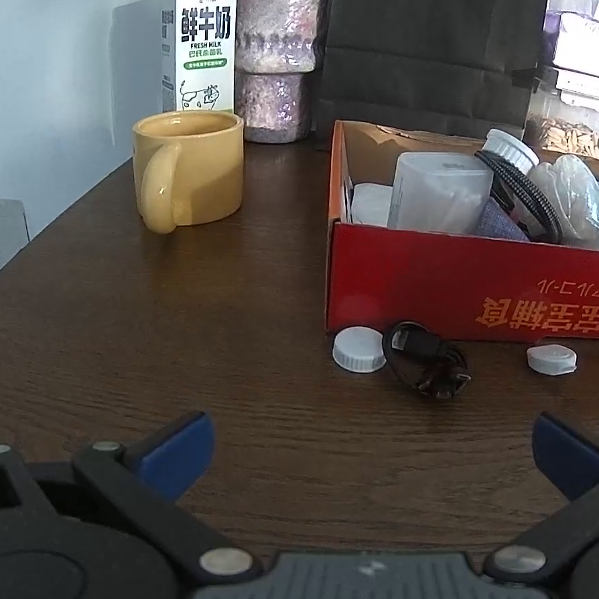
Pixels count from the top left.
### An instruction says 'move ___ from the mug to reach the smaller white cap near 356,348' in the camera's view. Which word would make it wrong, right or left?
Left.

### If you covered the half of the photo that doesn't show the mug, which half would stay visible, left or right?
Left.

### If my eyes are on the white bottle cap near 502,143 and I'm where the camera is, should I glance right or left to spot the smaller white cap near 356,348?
Left.

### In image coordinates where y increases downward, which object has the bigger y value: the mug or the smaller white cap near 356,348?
The smaller white cap.

